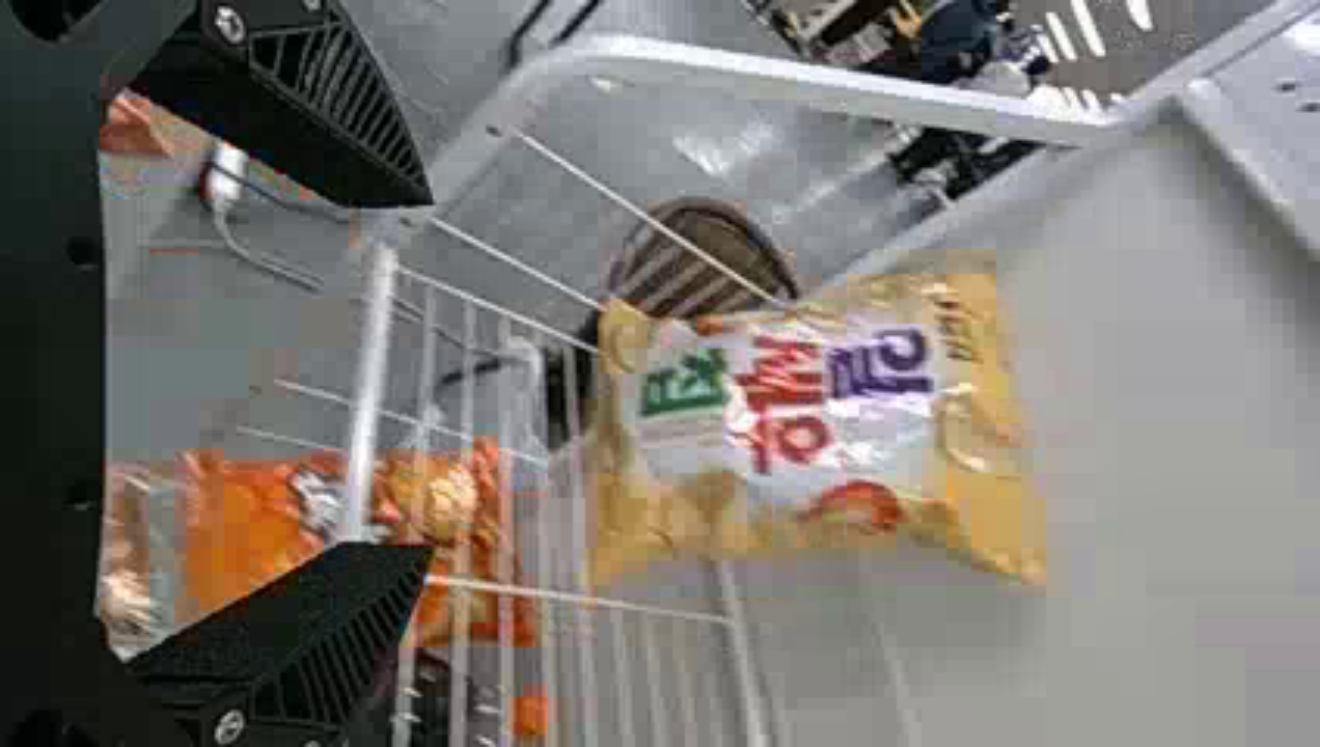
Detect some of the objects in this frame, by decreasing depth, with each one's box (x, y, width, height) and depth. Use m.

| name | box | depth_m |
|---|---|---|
| orange snack bag | [181, 439, 354, 208] | 0.414 |
| yellow snack bag | [592, 271, 454, 314] | 0.340 |

